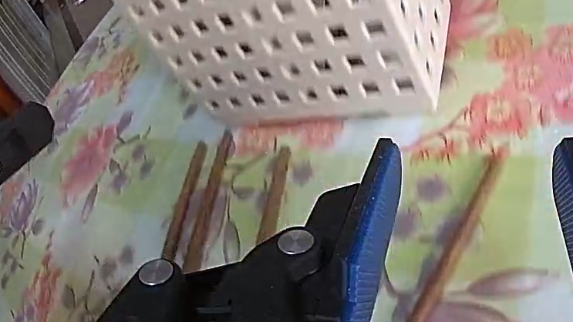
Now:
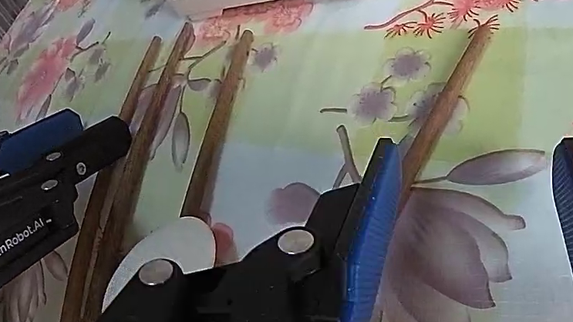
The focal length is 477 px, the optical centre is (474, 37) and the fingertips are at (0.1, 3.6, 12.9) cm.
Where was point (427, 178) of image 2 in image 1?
[450, 292]
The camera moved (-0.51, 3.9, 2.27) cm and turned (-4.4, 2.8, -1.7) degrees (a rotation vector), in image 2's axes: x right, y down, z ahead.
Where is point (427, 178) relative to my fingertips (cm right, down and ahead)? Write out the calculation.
Same point in image 1: (450, 292)
Lens distortion: too large to triangulate
Depth by eye ≈ 14.5 cm
Right of the camera = (x - centre x) × depth / focal length = (427 - 474) × 14.5 / 477 = -1.4 cm
Down from the camera = (y - centre y) × depth / focal length = (178 - 37) × 14.5 / 477 = 4.3 cm
From the fingertips = (right, down, depth) - fingertips = (-1.4, 4.3, 14.5) - (0.1, 3.6, 12.9) = (-1.5, 0.7, 1.6) cm
Between the fingers? maybe
